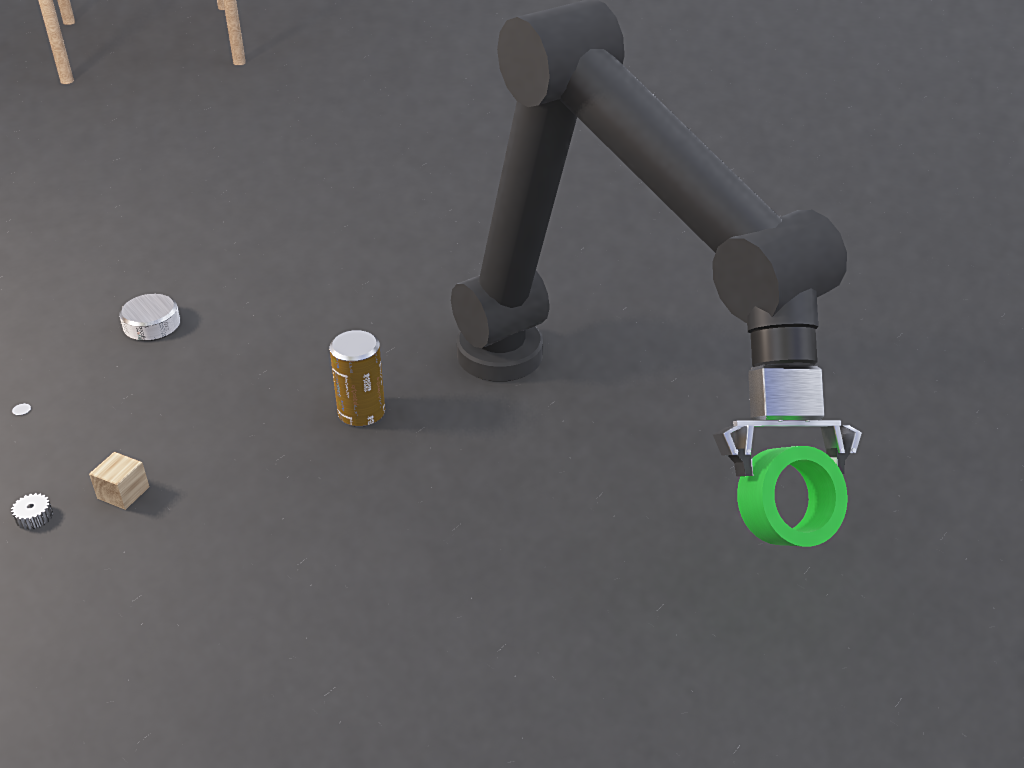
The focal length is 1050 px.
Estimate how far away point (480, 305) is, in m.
1.452
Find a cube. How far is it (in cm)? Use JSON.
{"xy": [119, 480], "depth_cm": 129.7}
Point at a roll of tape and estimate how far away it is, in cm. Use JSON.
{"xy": [820, 491], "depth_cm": 113.6}
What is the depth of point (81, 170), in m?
2.024
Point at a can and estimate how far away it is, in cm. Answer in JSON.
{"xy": [149, 317], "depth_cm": 158.6}
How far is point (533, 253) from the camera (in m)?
1.394
